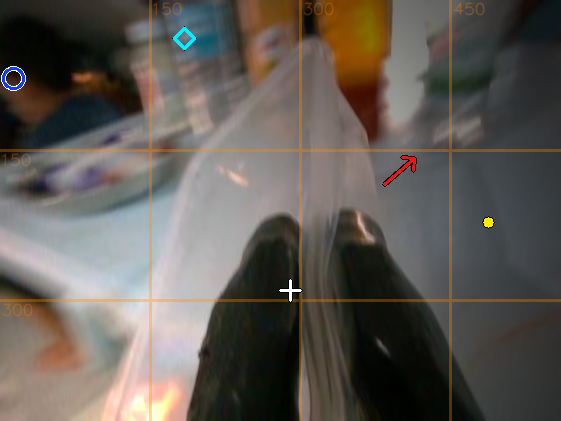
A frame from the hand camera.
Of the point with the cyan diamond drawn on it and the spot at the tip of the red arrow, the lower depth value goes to the spot at the tip of the red arrow.
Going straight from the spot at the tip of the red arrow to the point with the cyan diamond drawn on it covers 28.9 centimetres.
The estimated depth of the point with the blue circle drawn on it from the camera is 85.1 centimetres.
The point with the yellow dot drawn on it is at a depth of 22.2 centimetres.
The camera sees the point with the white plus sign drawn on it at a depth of 6.4 centimetres.
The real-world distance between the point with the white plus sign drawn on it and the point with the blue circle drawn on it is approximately 107.0 centimetres.
